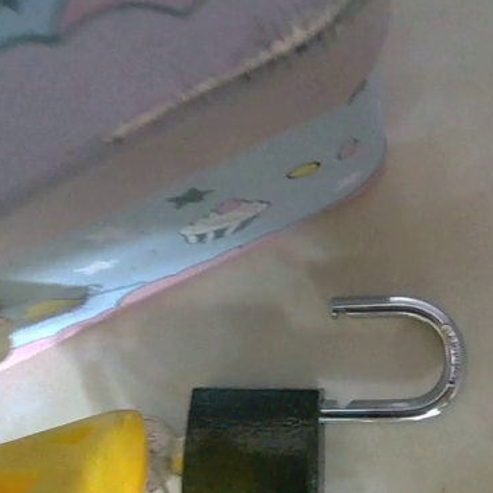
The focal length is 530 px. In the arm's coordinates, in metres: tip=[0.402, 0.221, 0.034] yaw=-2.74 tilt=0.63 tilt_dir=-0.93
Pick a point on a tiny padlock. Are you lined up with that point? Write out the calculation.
Tiny padlock: at (253, 473)
Where the gripper would land if lowered straight down: (347, 414)
Offset right in the picture ≈ -0.017 m
Offset up in the picture ≈ -0.009 m
Picture right, in the arm's axes = (cos(yaw), sin(yaw)) = (cos(-2.74), sin(-2.74)) = (-0.920, -0.391)
Picture up, in the arm's axes = (-sin(yaw), cos(yaw)) = (0.391, -0.920)
Move = offset right * picture right + offset up * picture up = -0.017 * (-0.920, -0.391) + (-0.009) * (0.391, -0.920) = (0.012, 0.015) m
Target = tip + move = (0.402, 0.221) + (0.012, 0.015) = (0.414, 0.236) m
Length of the move = sqrt(0.012^2 + 0.015^2) = 0.019 m
Lined up (within 0.02 m)? 0.019 < 0.02, so yes
